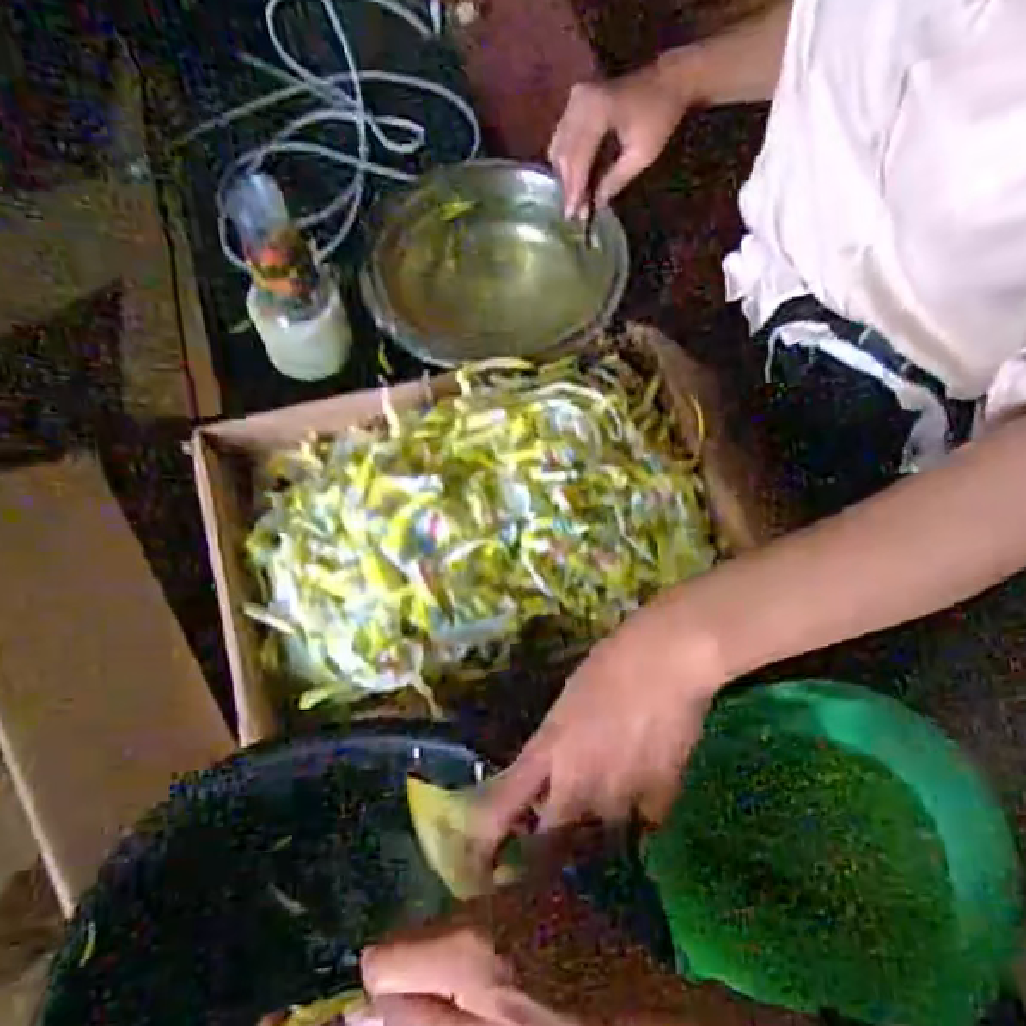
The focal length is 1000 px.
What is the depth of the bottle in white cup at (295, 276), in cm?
82.9
